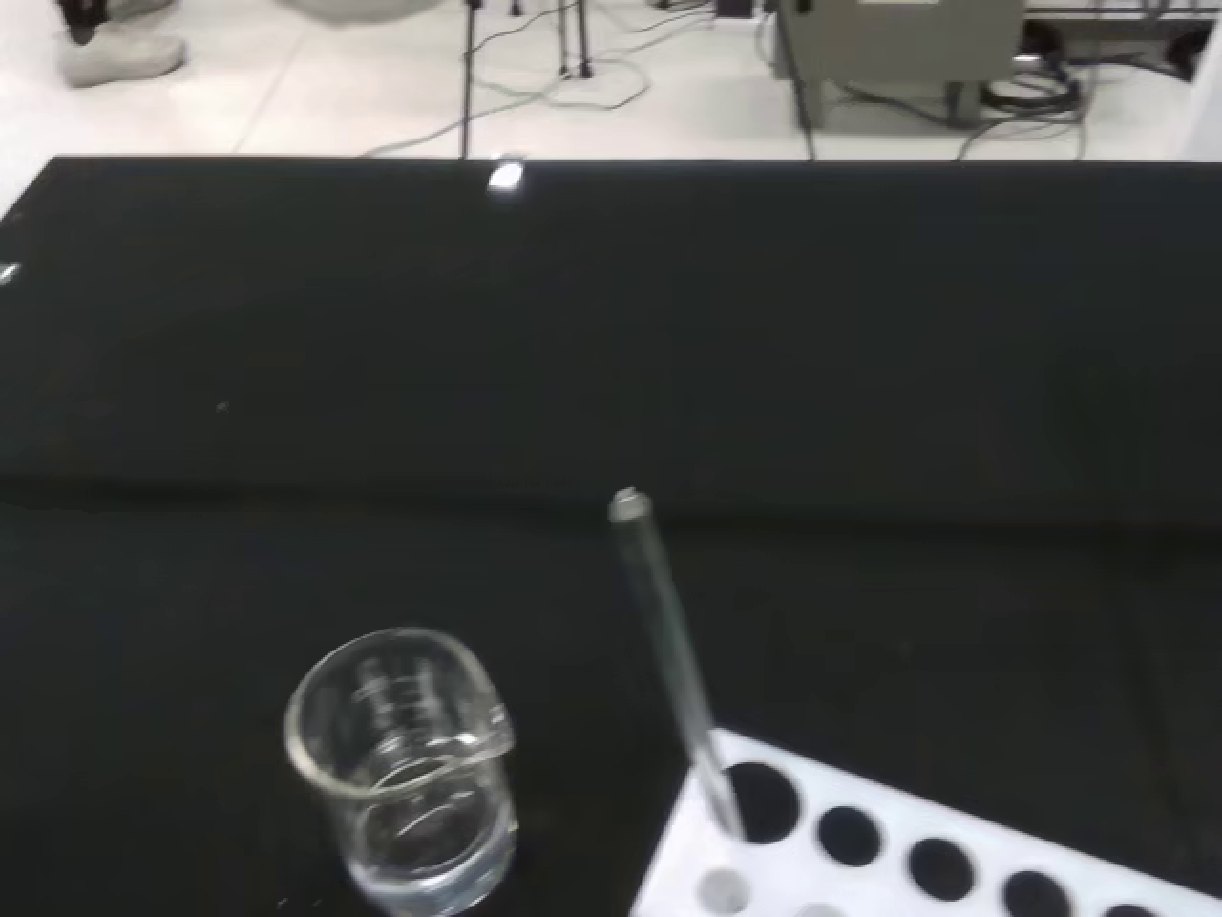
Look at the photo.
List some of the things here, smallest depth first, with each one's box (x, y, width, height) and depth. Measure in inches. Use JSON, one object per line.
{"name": "glass beaker", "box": [284, 629, 233, 288], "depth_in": 18.1}
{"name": "white shoe", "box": [59, 23, 126, 65], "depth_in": 97.6}

